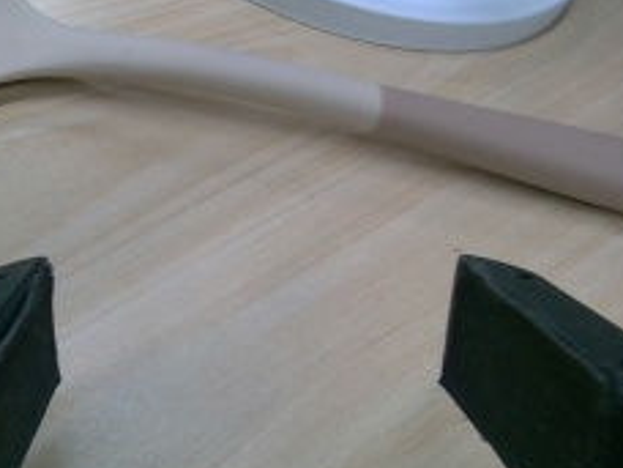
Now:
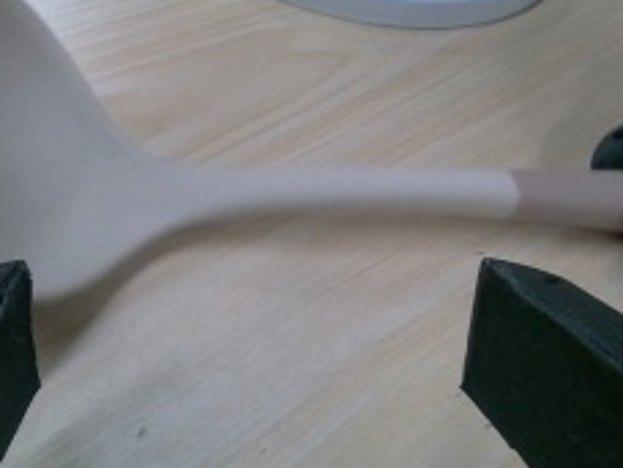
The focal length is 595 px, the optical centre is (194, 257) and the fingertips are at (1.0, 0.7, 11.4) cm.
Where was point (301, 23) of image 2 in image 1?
[303, 41]
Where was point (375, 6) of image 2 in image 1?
[377, 24]
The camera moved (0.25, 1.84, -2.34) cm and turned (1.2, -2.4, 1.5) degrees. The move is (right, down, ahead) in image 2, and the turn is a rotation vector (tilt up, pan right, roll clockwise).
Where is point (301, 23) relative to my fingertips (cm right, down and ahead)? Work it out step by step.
Same point in image 1: (303, 41)
Lens distortion: small
With the camera's turn undone = (303, 41) rotated by (-1.2, 2.4, -1.5) degrees = (323, 50)
Parallax in y = 50 − 23 = 27 px
Pixels from centre = 50 − 257 = -207 px
Depth = (focal length × move down − pixels from centre × move ahead) / parallax = (595 × 1.84 − (-207) × (-2.34)) / 27 = (1094.8 − 484.38) / 27 = 610.42 / 27 = 22.6 cm
Right of the camera = (x − centre x) × depth / focal length = (301 − 194) × 22.6 / 595 = 4.1 cm
Down from the camera = (y − centre y) × depth / focal length = (23 − 257) × 22.6 / 595 = -8.9 cm
From the fingertips = (right, down, depth) − fingertips = (4.1, -8.9, 22.6) − (1.0, 0.7, 11.4) = (3.1, -9.6, 11.2) cm
Would the fingertips close on that exact spot? no
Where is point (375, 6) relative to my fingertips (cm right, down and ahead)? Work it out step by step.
Same point in image 1: (377, 24)
Lens distortion: small
With the camera's turn undone = (377, 24) rotated by (-1.2, 2.4, -1.5) degrees = (397, 30)
Parallax in y = 30 − 6 = 24 px
Pixels from centre = 30 − 257 = -227 px
Depth = (focal length × move down − pixels from centre × move ahead) / parallax = (595 × 1.84 − (-227) × (-2.34)) / 24 = (1094.8 − 531.18) / 24 = 563.62 / 24 = 23.5 cm
Right of the camera = (x − centre x) × depth / focal length = (375 − 194) × 23.5 / 595 = 7.1 cm
Down from the camera = (y − centre y) × depth / focal length = (6 − 257) × 23.5 / 595 = -9.9 cm
From the fingertips = (right, down, depth) − fingertips = (7.1, -9.9, 23.5) − (1.0, 0.7, 11.4) = (6.1, -10.6, 12.1) cm
Would the fingertips close on that exact spot? no
